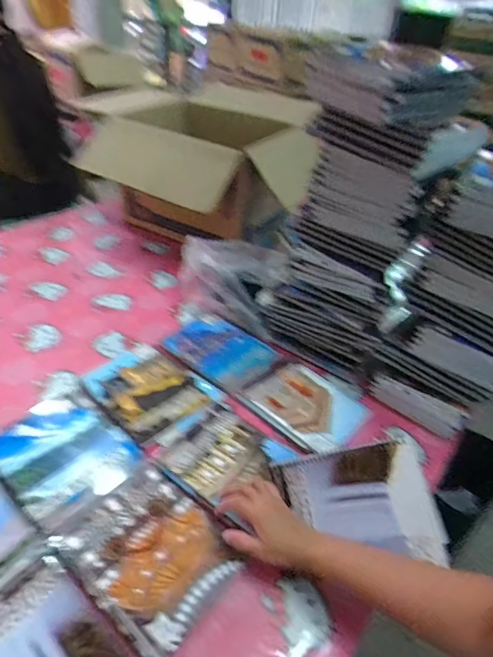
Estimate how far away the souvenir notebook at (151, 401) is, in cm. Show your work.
Edges: (82, 379), (222, 398)
True span ≈ 25.1 cm
Span in pixels = √((222 - 82)² + (398 - 379)²) = 141 px
Focal length ≈ 410 px
Depth = focal length · true span / span in pixels = 410 · 25.1 / 141 = 73.0 cm
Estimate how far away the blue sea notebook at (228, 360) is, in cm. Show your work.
Edges: (181, 327), (259, 377)
True span ≈ 18.7 cm
Span in pixels = √((259 - 181)² + (377 - 327)²) = 93 px
Depth = focal length · true span / span in pixels = 410 · 18.7 / 93 = 82.4 cm
